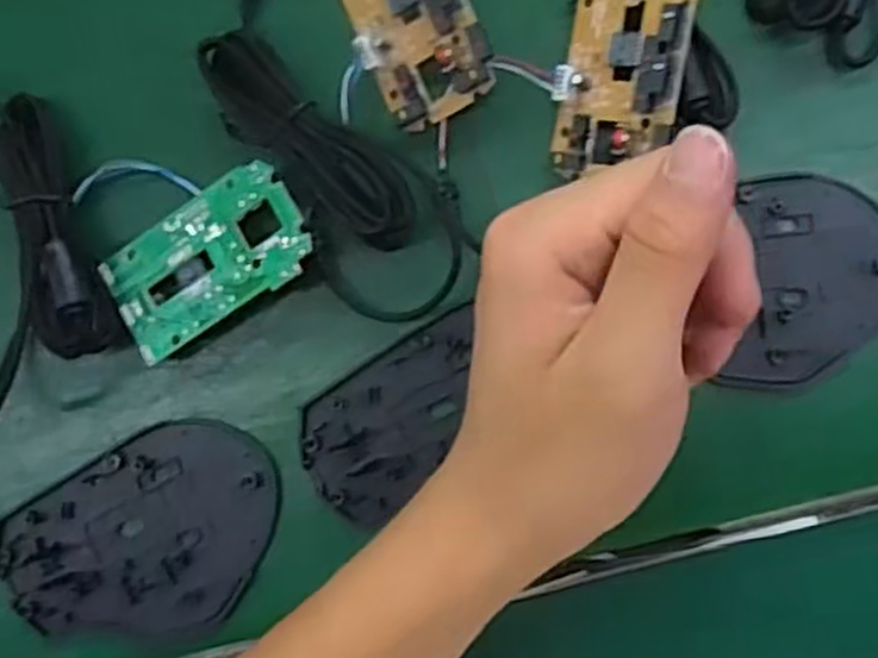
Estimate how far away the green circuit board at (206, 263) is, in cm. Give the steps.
Endpoints: (120, 314), (297, 204)
Actual size ≈ 7.7 cm
Size in pixels = sqrt((297 - 120)^2 + (314 - 204)^2) = 208 px
Focal length ≈ 900 px
Depth = focal length * actual size / size in pixels = 900 * 7.7 / 208 = 33.3 cm
